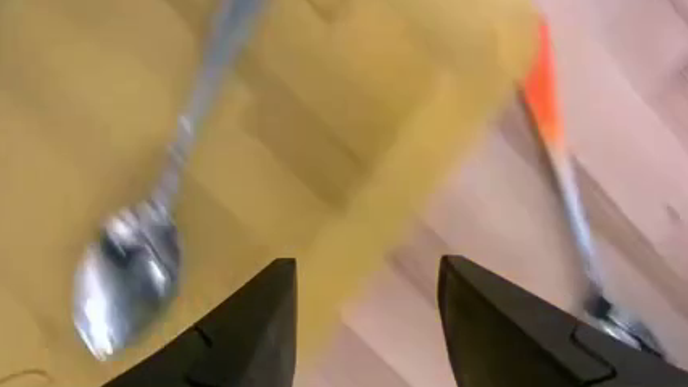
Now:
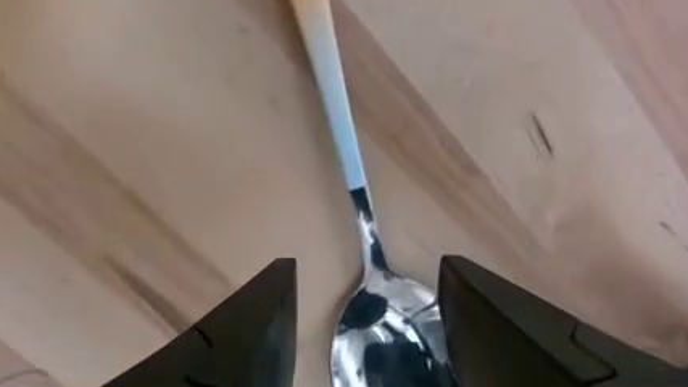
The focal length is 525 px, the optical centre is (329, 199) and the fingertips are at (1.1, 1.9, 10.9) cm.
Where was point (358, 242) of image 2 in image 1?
[582, 284]
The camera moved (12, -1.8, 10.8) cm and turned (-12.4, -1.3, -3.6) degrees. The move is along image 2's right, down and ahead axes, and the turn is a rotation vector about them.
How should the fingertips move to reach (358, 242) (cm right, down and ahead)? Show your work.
Match in image 1: (582, 284)
Lens distortion: small
Corrected for the turn = (582, 284) rotated by (12.4, 1.3, 3.6) degrees = (591, 186)
Shift in x = 591 - 358 = 233 px
Pixels from centre = 591 - 329 = 262 px
Depth = (focal length × move right - pixels from centre × move ahead) / shift = (525 × 12 - 262 × 10.8) / 233 = (6300 - 2829.6) / 233 = 3470.4 / 233 = 14.9 cm
Right of the camera = (x - centre x) × depth / focal length = (358 - 329) × 14.9 / 525 = 0.8 cm
Down from the camera = (y - centre y) × depth / focal length = (242 - 199) × 14.9 / 525 = 1.2 cm
From the fingertips = (right, down, depth) - fingertips = (0.8, 1.2, 14.9) - (1.1, 1.9, 10.9) = (-0.3, -0.7, 4.0) cm
Would closing now pinch that exact spot? no
